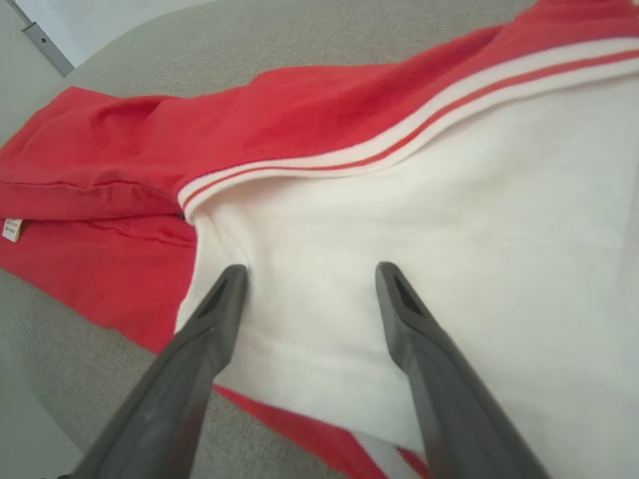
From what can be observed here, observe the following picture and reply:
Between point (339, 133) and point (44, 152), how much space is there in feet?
0.693

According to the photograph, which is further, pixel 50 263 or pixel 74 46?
pixel 74 46

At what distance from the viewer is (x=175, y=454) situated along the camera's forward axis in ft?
0.189

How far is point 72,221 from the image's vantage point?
209 millimetres

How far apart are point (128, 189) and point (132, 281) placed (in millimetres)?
56

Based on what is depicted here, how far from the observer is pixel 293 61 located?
0.213 metres

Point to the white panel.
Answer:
[462,253]

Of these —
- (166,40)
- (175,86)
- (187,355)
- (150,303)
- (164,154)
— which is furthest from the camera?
(166,40)

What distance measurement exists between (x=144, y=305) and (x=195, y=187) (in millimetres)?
59

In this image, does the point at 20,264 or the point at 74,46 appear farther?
the point at 74,46

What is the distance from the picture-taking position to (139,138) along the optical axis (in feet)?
0.706

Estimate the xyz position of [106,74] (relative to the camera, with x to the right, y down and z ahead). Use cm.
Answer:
(-23.8, -18.4, 37.5)

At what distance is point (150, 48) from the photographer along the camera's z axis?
364 mm

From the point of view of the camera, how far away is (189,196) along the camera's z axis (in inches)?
5.74

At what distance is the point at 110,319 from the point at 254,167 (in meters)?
0.100

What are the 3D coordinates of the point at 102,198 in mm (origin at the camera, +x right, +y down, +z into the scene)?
(-125, -23, 189)

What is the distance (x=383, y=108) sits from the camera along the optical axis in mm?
152

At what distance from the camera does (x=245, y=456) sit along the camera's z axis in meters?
0.105
